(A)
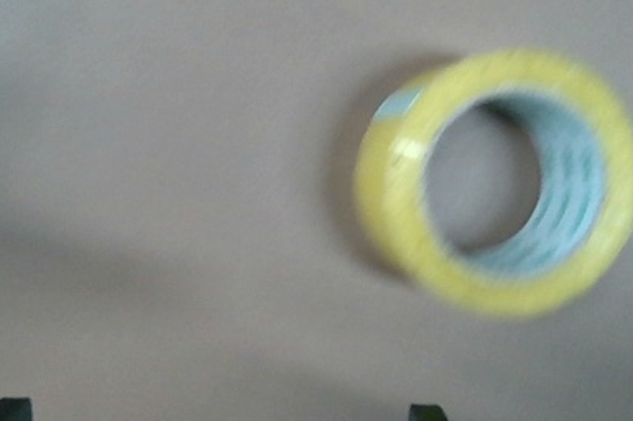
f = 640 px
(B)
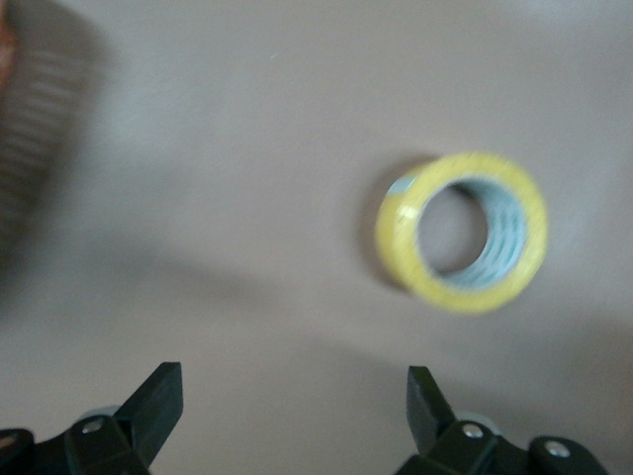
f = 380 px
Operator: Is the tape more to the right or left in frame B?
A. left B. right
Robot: B
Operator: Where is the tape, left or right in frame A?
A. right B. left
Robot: A
